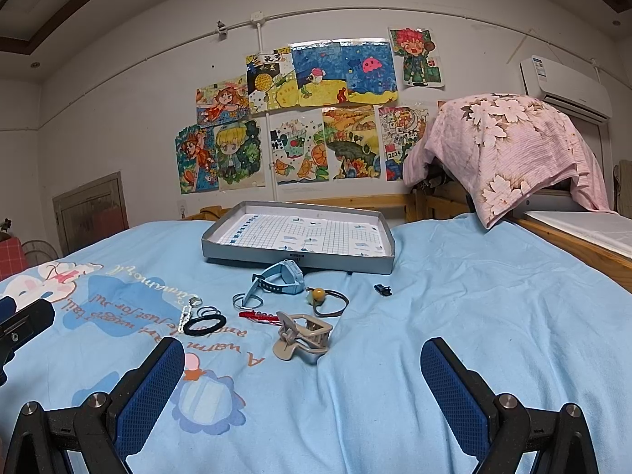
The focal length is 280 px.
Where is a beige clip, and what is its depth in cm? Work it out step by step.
Position in the image: (311, 338)
Edges: (279, 335), (328, 341)
Span in the image = √((328 - 279)² + (341 - 335)²) = 49 px
Real span ≈ 5.2 cm
Distance from the camera = focal length × real span / span in the image = 280 × 5.2 / 49 = 29.7 cm
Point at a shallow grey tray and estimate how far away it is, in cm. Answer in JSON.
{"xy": [212, 249], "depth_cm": 49.7}
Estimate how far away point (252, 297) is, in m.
0.431
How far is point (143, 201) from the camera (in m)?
1.518
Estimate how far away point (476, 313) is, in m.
0.246
